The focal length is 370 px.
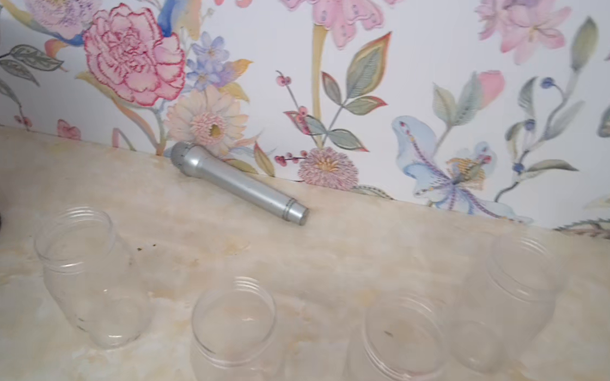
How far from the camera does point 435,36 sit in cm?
42.5

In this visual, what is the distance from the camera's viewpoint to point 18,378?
1.101ft

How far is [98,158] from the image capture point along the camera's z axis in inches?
23.72

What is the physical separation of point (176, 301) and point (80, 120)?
0.376 m

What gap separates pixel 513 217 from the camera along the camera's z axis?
1.714ft

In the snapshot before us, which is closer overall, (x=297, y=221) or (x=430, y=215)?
(x=297, y=221)

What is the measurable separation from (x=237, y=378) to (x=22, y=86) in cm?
61.1

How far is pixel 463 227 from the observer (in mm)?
521

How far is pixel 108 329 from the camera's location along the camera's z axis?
1.126ft

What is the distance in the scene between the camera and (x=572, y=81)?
418 mm

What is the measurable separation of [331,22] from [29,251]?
456 mm

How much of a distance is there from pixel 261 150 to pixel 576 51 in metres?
0.396

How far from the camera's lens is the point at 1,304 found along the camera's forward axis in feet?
1.290

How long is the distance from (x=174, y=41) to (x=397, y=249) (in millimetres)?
392

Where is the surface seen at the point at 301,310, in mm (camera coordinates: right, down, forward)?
(-5, 128, 408)

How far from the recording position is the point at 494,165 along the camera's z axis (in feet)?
1.599

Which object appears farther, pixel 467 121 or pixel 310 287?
pixel 467 121

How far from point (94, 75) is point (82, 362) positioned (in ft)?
1.284

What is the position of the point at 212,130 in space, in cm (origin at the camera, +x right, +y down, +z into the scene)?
(-14.1, -8.2, 56.0)

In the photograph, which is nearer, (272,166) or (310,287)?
(310,287)

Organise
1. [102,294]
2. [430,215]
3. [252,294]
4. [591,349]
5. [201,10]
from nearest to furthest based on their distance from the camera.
[252,294] → [102,294] → [591,349] → [201,10] → [430,215]

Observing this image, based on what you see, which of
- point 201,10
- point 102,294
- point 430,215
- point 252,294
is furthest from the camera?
point 430,215

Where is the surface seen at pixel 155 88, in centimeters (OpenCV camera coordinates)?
(-21.9, -13.7, 54.4)
